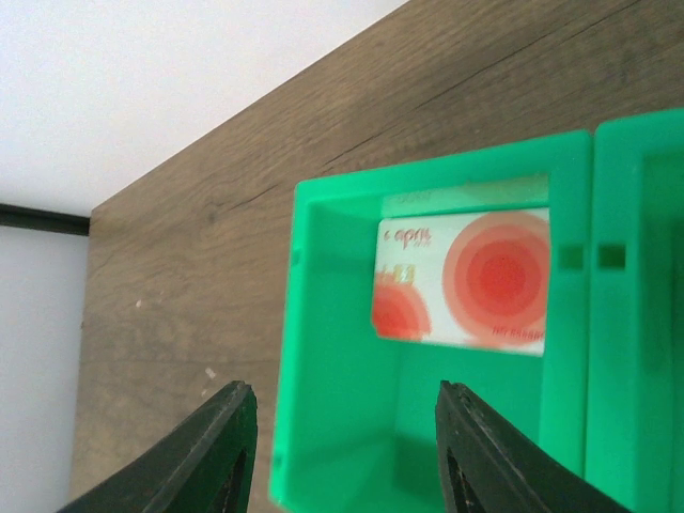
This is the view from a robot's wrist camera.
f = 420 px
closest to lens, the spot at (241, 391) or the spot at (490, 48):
The spot at (241, 391)
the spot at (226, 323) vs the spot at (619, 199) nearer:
The spot at (619, 199)
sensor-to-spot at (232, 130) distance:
15.4 inches
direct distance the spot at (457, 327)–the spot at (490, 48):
5.9 inches
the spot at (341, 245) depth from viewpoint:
7.9 inches
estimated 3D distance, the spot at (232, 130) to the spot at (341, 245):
9.7 inches
